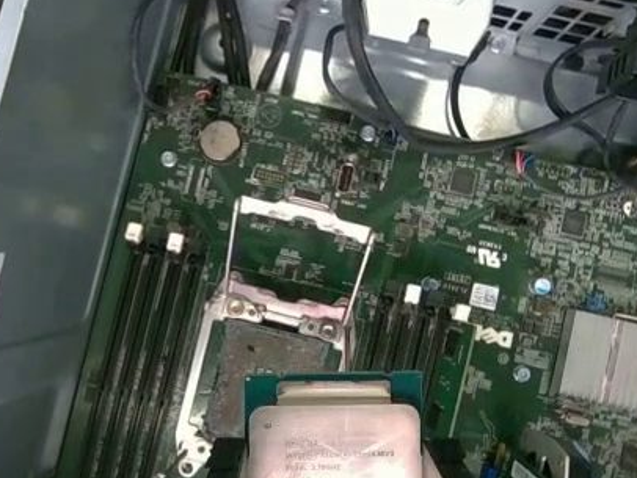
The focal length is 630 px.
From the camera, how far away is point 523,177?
312mm

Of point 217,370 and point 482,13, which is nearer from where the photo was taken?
point 482,13

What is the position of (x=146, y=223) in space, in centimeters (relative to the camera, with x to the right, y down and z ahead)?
(-8.6, -0.8, 30.9)

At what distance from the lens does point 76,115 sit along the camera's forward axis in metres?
0.232

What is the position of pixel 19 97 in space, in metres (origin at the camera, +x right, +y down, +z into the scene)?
(-0.088, -0.041, 0.178)

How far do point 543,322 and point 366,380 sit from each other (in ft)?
0.569

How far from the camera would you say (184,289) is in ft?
1.001

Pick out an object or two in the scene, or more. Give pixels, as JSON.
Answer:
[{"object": "cpu cover", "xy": [302, 209]}]

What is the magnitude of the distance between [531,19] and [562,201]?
0.298ft

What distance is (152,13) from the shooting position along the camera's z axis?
28.9 cm

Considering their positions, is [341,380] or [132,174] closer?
[341,380]

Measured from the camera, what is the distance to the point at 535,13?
0.979ft

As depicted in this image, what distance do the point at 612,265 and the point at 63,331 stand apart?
263 millimetres

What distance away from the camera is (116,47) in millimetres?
259

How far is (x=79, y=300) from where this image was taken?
28.6cm

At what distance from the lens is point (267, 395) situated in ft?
0.521

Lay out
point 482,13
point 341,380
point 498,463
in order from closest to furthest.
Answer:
point 341,380
point 482,13
point 498,463

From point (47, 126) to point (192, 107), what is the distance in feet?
0.362
